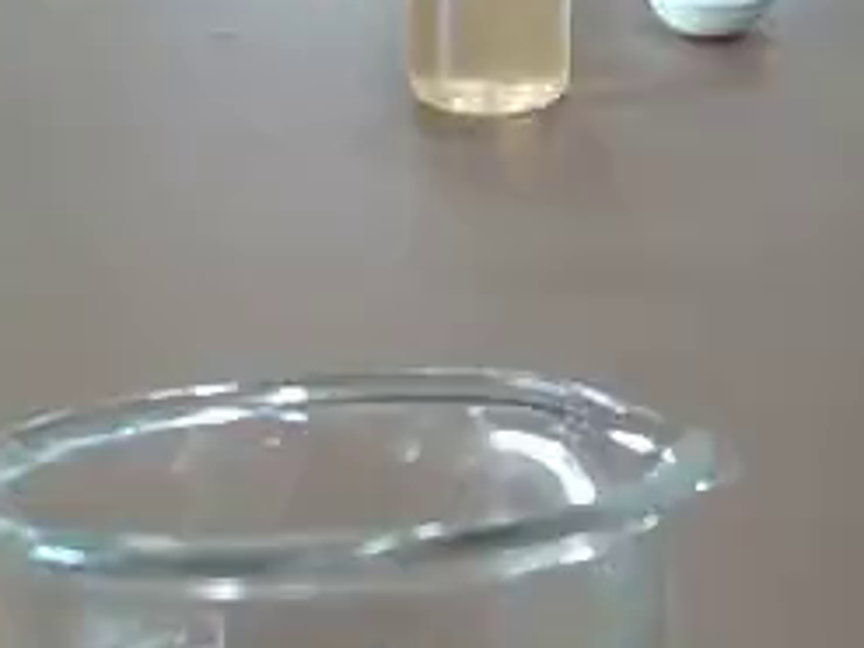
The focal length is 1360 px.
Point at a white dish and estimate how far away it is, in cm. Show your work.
Pixel: (704, 5)
Edges: (655, 7), (767, 7)
Apparent size = 767 - 655 = 112 px
Physical size ≈ 5.5 cm
Distance from the camera = focal length * physical size / apparent size = 1360 * 5.5 / 112 = 66.8 cm
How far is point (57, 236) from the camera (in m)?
0.441
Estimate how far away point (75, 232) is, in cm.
44.4
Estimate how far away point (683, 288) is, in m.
0.394
